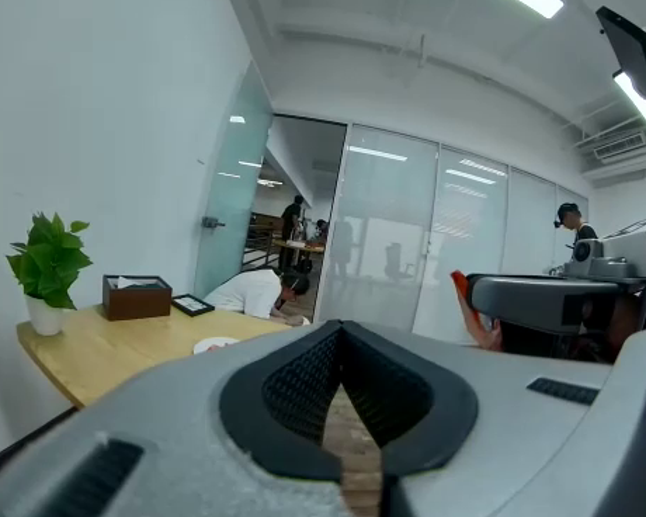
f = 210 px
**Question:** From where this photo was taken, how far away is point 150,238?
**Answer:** 102.9 centimeters

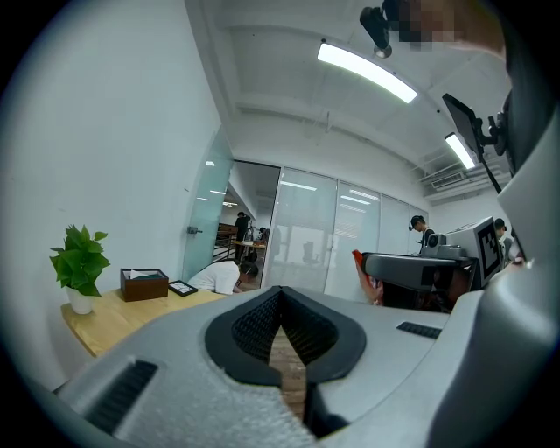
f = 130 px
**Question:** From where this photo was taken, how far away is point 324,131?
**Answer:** 241.2 centimeters

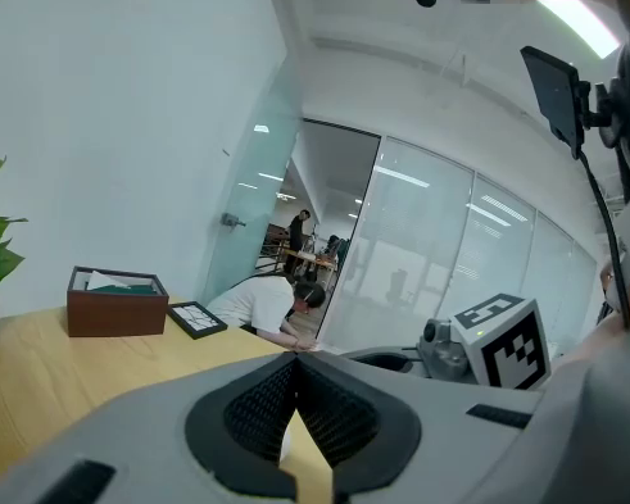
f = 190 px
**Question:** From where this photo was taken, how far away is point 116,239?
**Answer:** 53.7 centimeters

